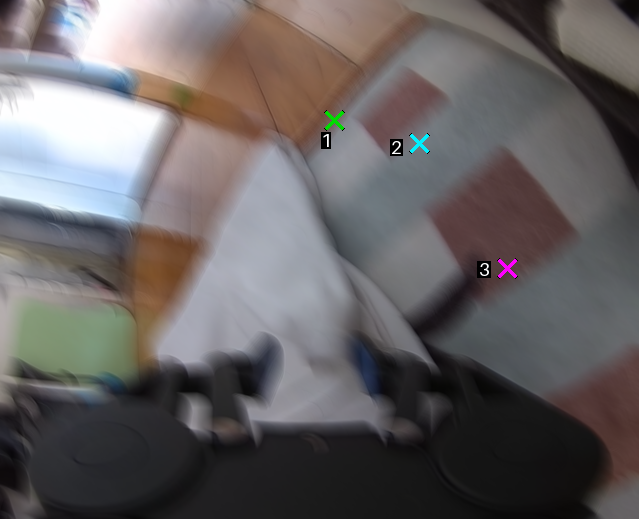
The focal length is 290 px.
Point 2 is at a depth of 7.4in.
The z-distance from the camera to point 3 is 5.3in.
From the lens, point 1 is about 10.4in away.
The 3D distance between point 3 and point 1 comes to 8.4in.
